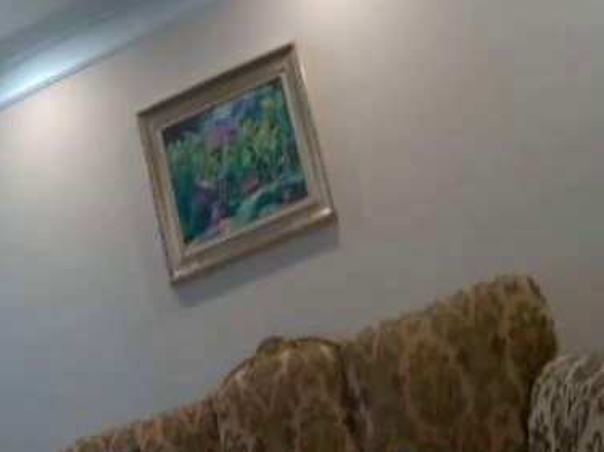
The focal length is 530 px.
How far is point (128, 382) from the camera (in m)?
2.407
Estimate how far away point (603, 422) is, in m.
1.346
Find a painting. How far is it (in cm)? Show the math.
Pixel: (232, 148)
Edge pixels: (152, 182), (317, 144)
Size in the image = √((317 - 152)² + (182 - 144)²) = 169 px
Real size ≈ 77.0 cm
Distance = focal length · real size / size in the image = 530 · 77.0 / 169 = 241.5 cm
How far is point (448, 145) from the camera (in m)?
2.283
